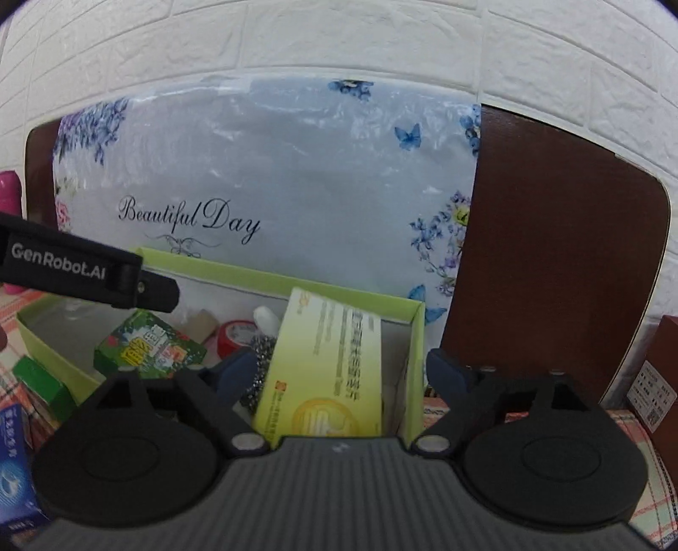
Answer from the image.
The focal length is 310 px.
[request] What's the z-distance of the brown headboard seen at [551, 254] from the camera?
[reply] Looks like 0.202 m.
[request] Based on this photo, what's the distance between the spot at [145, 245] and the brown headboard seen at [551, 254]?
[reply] 0.366 m
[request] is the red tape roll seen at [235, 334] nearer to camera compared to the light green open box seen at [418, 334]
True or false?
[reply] False.
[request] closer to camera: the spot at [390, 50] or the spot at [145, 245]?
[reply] The spot at [390, 50] is in front.
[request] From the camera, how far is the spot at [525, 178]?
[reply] About 0.190 m.
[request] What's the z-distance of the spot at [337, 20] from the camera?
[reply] Depth: 0.193 m.
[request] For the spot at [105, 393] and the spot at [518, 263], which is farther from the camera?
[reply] Farther: the spot at [518, 263]
